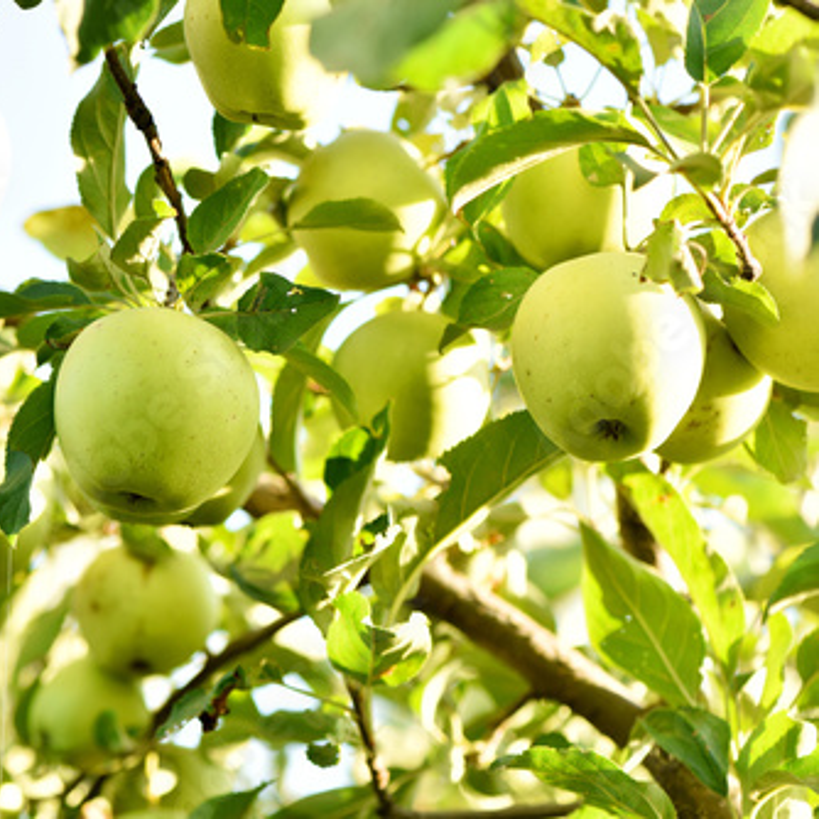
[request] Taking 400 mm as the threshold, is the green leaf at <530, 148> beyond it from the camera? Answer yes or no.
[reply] Yes
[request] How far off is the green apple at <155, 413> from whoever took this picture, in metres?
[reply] The depth is 0.710 m.
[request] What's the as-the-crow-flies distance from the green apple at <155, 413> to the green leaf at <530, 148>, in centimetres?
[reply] I get 15.7 cm.
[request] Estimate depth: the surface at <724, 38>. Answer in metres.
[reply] Close to 0.724 m.
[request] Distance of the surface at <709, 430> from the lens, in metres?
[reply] The camera is 0.769 m from the surface at <709, 430>.
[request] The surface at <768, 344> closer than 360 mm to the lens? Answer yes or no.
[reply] No
